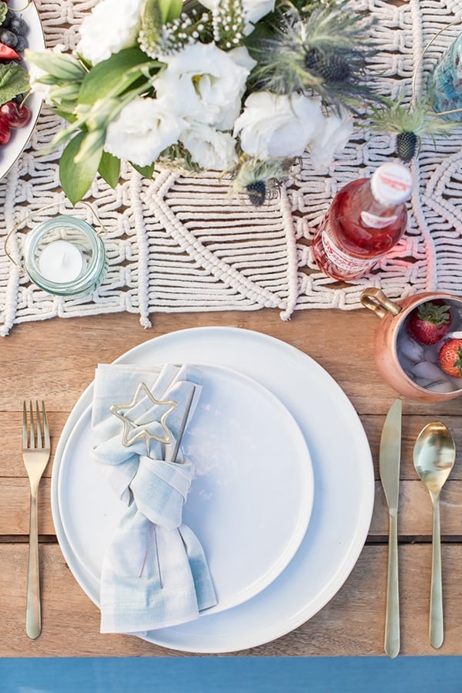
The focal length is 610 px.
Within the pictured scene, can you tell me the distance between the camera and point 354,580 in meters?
0.72

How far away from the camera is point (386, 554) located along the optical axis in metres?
0.72

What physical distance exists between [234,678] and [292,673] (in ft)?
0.38

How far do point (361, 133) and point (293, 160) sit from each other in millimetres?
202

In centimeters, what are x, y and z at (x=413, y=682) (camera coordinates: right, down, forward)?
(36, 66, 121)

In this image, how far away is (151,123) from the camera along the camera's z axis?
46cm

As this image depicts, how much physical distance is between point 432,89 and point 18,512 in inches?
26.8

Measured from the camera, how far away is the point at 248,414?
0.70 m

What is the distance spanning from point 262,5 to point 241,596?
58 cm

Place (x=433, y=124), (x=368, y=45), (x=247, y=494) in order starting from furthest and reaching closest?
(x=247, y=494), (x=433, y=124), (x=368, y=45)

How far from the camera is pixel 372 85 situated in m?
0.74

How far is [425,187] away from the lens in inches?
29.7

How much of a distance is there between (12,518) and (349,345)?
17.7 inches

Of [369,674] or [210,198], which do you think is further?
[369,674]

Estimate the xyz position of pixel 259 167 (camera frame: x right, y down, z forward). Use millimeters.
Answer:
(25, -154, 523)

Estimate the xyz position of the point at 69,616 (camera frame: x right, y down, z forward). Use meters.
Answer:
(-0.19, 0.31, 0.70)

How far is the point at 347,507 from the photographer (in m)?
0.70

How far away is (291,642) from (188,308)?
1.35 ft

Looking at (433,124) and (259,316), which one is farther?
(259,316)

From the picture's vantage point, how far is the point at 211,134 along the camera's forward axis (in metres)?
0.49

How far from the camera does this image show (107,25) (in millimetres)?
461

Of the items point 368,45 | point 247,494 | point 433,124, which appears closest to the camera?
point 368,45

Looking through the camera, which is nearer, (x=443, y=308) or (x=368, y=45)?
(x=368, y=45)
